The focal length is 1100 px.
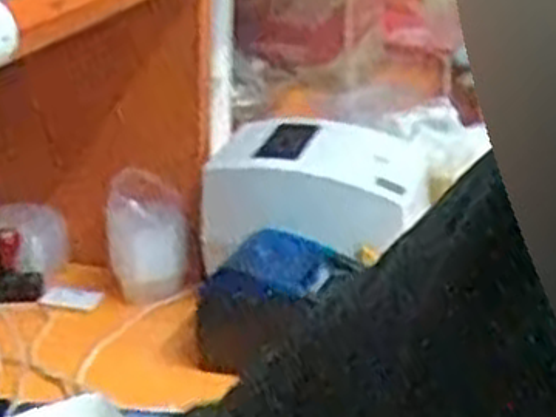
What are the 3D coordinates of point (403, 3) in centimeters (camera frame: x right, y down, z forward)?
(23.2, -37.7, 205.0)

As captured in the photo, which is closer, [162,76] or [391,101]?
[162,76]

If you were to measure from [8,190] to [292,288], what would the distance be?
16.78 inches

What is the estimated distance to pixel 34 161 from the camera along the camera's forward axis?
1.299m

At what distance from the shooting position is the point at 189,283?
116.8cm

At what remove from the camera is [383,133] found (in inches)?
47.77

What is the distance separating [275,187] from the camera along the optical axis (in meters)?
1.081

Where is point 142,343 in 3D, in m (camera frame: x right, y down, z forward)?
(-0.132, 0.132, 1.077)

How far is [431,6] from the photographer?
6.863ft

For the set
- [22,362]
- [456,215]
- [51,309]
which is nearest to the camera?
[456,215]

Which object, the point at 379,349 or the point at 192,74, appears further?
the point at 192,74

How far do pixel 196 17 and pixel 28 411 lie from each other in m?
0.507

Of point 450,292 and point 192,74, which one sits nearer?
point 450,292

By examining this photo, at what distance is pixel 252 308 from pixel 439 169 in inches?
12.16

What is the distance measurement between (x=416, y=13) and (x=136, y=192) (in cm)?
108.9

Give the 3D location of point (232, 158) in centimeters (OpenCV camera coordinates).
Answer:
(-4.6, -5.0, 111.0)

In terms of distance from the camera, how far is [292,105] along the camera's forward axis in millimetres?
1794

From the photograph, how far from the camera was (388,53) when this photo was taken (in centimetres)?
198.8

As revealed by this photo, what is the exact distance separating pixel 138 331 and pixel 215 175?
0.175m

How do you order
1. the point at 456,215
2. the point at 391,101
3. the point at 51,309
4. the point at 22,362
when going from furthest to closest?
the point at 391,101
the point at 51,309
the point at 22,362
the point at 456,215

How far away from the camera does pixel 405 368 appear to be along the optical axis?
13.23 inches

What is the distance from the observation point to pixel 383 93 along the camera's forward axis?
192.9 centimetres

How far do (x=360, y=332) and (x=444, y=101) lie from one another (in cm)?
101.5
